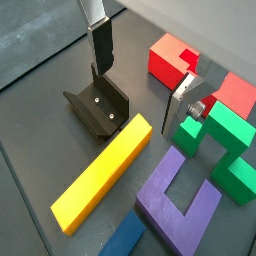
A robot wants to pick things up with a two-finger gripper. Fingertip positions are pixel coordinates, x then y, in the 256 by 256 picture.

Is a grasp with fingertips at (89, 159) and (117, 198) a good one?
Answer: Yes

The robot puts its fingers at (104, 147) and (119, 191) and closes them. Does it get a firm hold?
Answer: Yes

